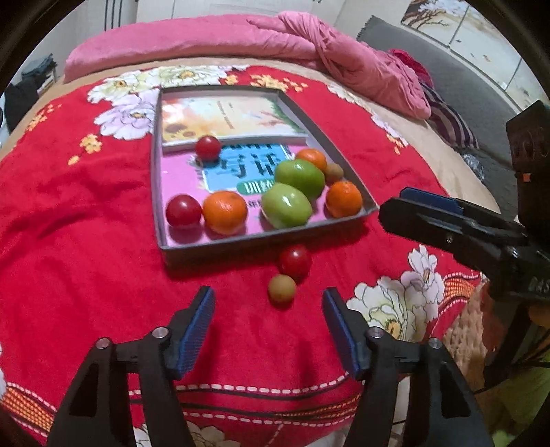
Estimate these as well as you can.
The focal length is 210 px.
Which one is closer up, pixel (447, 218) or pixel (177, 137)?
=> pixel (447, 218)
Is pixel (217, 285) nearer to the camera than pixel (380, 288), or the other way round?
=> pixel (217, 285)
Estimate the distance from the camera to pixel (389, 345). (in mm) A rough figure will do.
=> roughly 65 mm
